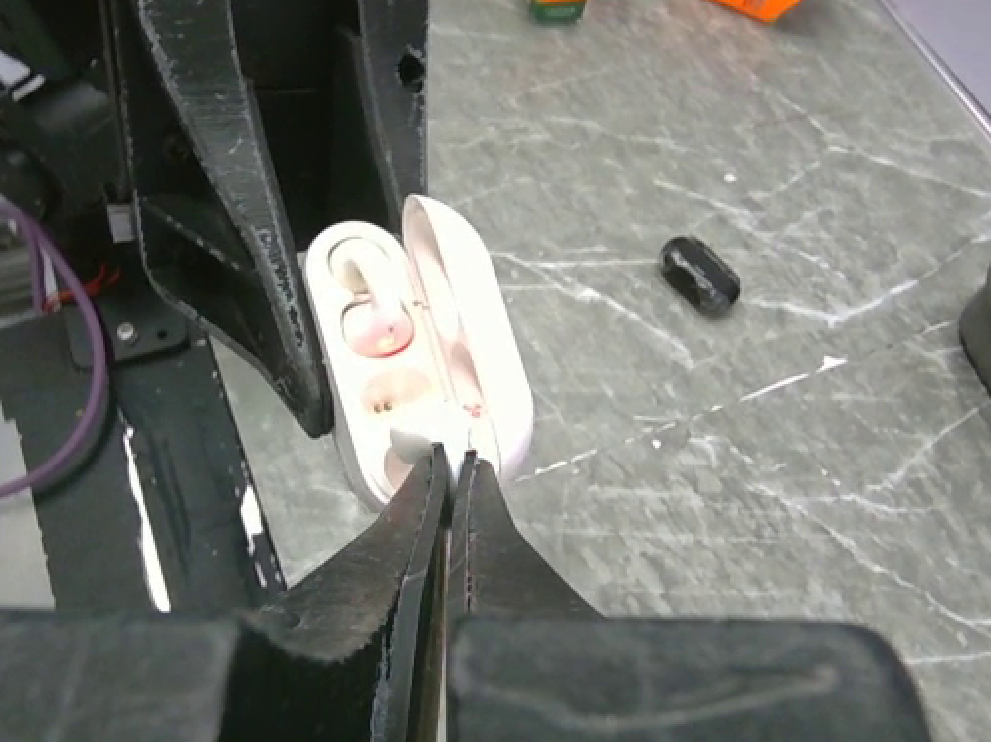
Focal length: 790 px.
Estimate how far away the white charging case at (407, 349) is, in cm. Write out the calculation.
Physical span ≈ 3.9 cm
Edges: (329, 367), (509, 326)
Span in the image = √((509 − 329)² + (367 − 326)²) = 185 px
Distance = focal length × physical span / span in the image = 790 × 3.9 / 185 = 16.7 cm
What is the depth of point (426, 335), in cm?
17.2
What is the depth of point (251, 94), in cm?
17.5
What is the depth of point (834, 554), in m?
0.51
